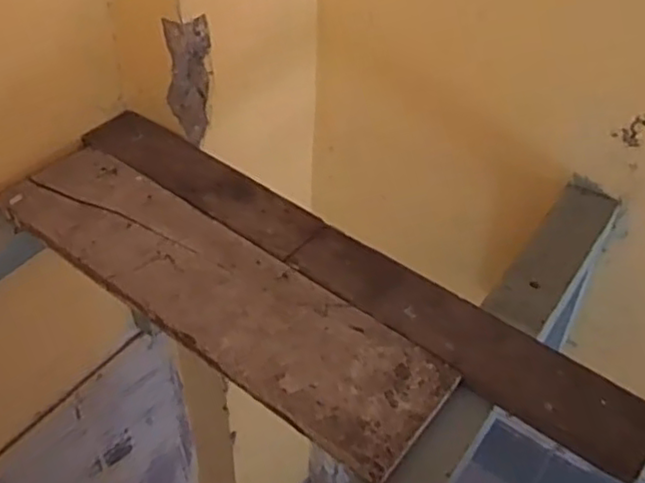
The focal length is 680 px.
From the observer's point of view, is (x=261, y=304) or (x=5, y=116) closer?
(x=261, y=304)

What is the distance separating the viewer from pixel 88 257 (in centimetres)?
64.5

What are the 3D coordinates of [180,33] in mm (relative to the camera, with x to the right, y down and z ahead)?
(-147, -215, 704)

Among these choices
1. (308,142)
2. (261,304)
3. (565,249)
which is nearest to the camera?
(261,304)

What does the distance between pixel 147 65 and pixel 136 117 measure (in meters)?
0.064

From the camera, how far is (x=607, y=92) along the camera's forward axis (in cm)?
71.1

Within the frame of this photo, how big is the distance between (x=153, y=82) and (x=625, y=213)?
0.566 metres

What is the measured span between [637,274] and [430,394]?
1.316 feet

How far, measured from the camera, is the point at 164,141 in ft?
2.538

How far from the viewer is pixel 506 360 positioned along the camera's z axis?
580mm

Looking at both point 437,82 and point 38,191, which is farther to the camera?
point 437,82

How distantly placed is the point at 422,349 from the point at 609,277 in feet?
1.201

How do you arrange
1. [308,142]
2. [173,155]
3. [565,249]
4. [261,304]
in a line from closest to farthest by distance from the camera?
1. [261,304]
2. [565,249]
3. [173,155]
4. [308,142]

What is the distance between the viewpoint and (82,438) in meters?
1.019

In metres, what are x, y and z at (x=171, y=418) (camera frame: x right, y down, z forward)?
(-0.262, 0.308, 1.204)

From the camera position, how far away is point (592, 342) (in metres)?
0.893

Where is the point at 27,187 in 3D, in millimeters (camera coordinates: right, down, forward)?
(-308, -57, 720)

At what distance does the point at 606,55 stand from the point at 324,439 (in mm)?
483

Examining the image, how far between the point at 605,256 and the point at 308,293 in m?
0.412

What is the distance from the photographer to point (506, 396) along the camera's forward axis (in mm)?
567

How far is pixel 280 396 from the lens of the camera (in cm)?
54.9

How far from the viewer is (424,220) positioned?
92.5cm

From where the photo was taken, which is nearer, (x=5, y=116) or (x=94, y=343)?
(x=5, y=116)
